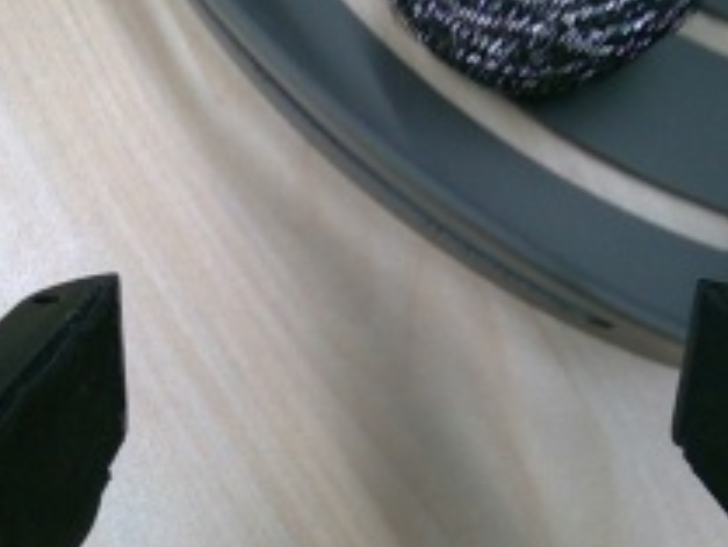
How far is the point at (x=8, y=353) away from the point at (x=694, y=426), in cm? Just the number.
7.8
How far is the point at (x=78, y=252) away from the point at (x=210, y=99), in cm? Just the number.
4.4
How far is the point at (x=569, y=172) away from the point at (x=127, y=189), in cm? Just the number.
9.5
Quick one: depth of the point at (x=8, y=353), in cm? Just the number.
7.2
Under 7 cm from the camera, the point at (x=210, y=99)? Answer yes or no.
no
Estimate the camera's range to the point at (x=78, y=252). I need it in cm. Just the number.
15.9
